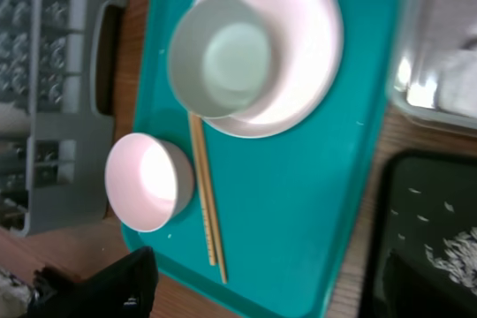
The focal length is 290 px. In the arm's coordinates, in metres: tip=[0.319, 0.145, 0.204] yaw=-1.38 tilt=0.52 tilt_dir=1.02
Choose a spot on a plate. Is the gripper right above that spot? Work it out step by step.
Plate: at (303, 21)
Spot straight below the gripper: (351, 177)
Gap right in the picture ≈ -0.049 m
Gap up in the picture ≈ 0.155 m
Picture right, in the arm's axes = (cos(yaw), sin(yaw)) = (cos(-1.38), sin(-1.38)) = (0.190, -0.982)
Picture up, in the arm's axes = (-sin(yaw), cos(yaw)) = (0.982, 0.190)
Move = gap right × picture right + gap up × picture up = -0.049 × (0.190, -0.982) + 0.155 × (0.982, 0.190) = (0.143, 0.078) m
Goal = tip + move = (0.319, 0.145) + (0.143, 0.078) = (0.462, 0.223) m
Distance to move = √(0.143² + 0.078²) = 0.163 m
Lined up (within 0.02 m)? 0.163 ≥ 0.02, so no
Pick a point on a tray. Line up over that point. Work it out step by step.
Tray: at (290, 177)
Spot straight below the gripper: (351, 177)
Gap right in the picture ≈ -0.065 m
Gap up in the picture ≈ -0.005 m
Picture right, in the arm's axes = (cos(yaw), sin(yaw)) = (cos(-1.38), sin(-1.38)) = (0.190, -0.982)
Picture up, in the arm's axes = (-sin(yaw), cos(yaw)) = (0.982, 0.190)
Move = gap right × picture right + gap up × picture up = -0.065 × (0.190, -0.982) + (-0.005) × (0.982, 0.190) = (-0.017, 0.063) m
Goal = tip + move = (0.319, 0.145) + (-0.017, 0.063) = (0.302, 0.208) m
Distance to move = √((-0.017)² + 0.063²) = 0.065 m
Lined up before moving (within 0.02 m)? 0.065 ≥ 0.02, so no
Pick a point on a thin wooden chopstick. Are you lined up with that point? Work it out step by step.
Thin wooden chopstick: at (205, 184)
Spot straight below the gripper: (351, 177)
Gap right in the picture ≈ -0.176 m
Gap up in the picture ≈ -0.021 m
Picture right, in the arm's axes = (cos(yaw), sin(yaw)) = (cos(-1.38), sin(-1.38)) = (0.190, -0.982)
Picture up, in the arm's axes = (-sin(yaw), cos(yaw)) = (0.982, 0.190)
Move = gap right × picture right + gap up × picture up = -0.176 × (0.190, -0.982) + (-0.021) × (0.982, 0.190) = (-0.054, 0.169) m
Goal = tip + move = (0.319, 0.145) + (-0.054, 0.169) = (0.265, 0.314) m
Distance to move = √((-0.054)² + 0.169²) = 0.177 m
Lined up (within 0.02 m)? 0.177 ≥ 0.02, so no
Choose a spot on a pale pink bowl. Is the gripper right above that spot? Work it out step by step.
Pale pink bowl: at (148, 177)
Spot straight below the gripper: (351, 177)
Gap right in the picture ≈ -0.267 m
Gap up in the picture ≈ -0.019 m
Picture right, in the arm's axes = (cos(yaw), sin(yaw)) = (cos(-1.38), sin(-1.38)) = (0.190, -0.982)
Picture up, in the arm's axes = (-sin(yaw), cos(yaw)) = (0.982, 0.190)
Move = gap right × picture right + gap up × picture up = -0.267 × (0.190, -0.982) + (-0.019) × (0.982, 0.190) = (-0.069, 0.259) m
Goal = tip + move = (0.319, 0.145) + (-0.069, 0.259) = (0.250, 0.404) m
Distance to move = √((-0.069)² + 0.259²) = 0.268 m
Lined up (within 0.02 m)? 0.268 ≥ 0.02, so no
